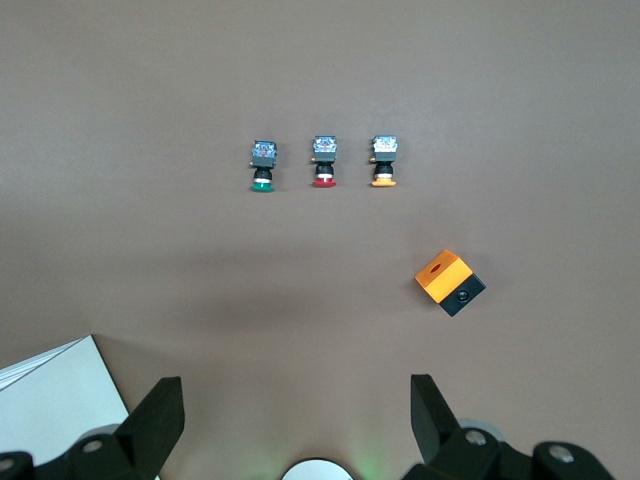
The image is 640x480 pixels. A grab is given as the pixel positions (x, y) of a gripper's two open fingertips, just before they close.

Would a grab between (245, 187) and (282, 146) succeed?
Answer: No

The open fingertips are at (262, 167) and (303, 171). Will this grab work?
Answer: No

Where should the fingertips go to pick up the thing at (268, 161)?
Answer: [[248, 164], [281, 168]]

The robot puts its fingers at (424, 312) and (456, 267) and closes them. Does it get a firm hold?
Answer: No

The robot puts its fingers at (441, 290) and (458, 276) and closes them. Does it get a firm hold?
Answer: No

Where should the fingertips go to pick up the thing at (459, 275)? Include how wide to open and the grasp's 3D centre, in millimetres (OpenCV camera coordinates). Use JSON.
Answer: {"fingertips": [[428, 301], [471, 264]], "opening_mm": 90, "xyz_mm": [204, 67, 620]}

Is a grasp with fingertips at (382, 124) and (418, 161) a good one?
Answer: No

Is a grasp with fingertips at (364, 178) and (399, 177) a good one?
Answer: Yes

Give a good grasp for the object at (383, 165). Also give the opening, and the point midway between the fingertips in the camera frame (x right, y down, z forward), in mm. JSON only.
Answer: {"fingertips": [[367, 160], [399, 161]], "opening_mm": 52, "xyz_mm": [99, -130, 630]}

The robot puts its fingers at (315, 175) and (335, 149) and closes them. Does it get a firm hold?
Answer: No

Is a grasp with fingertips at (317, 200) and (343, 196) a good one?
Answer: No

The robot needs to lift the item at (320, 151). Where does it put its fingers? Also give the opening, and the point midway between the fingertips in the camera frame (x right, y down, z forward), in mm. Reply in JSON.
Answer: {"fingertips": [[309, 162], [341, 162]], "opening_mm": 53, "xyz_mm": [5, -129, 634]}

